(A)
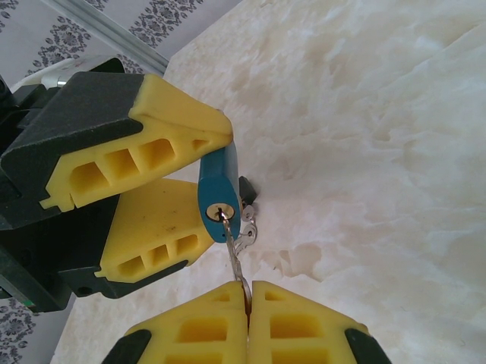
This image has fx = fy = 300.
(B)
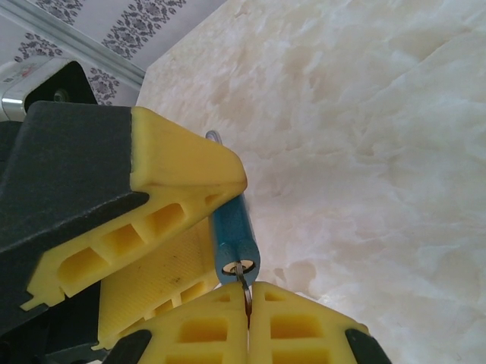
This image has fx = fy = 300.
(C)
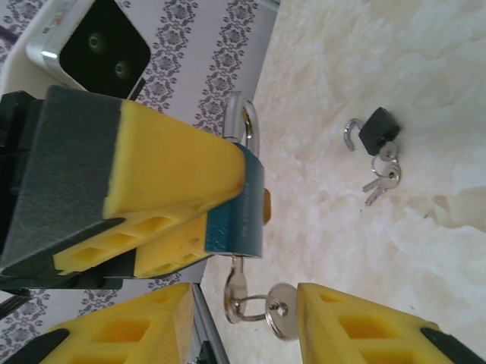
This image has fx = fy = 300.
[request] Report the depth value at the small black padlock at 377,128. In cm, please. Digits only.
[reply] 24.7
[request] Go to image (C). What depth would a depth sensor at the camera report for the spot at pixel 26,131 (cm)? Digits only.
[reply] 10.4
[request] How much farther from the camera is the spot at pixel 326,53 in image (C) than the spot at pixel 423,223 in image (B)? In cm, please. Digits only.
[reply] 21.8
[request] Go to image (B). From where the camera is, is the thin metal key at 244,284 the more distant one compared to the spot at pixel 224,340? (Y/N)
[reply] Y
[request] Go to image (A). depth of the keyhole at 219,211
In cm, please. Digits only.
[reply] 11.2
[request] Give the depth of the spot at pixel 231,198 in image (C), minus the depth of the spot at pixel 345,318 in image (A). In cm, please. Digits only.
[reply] 2.2
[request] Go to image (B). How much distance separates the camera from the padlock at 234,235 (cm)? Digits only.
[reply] 8.8
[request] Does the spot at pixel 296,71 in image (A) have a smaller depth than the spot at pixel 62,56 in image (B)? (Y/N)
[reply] Y
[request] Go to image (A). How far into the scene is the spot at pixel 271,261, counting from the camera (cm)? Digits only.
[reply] 24.8
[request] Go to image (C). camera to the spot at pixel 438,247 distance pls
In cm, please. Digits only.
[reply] 18.6
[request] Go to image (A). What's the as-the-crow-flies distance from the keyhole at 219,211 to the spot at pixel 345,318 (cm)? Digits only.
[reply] 5.8
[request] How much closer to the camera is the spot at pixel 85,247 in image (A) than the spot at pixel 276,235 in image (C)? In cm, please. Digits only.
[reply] 27.4
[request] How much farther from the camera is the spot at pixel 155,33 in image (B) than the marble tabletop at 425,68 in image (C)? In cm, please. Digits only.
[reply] 40.1
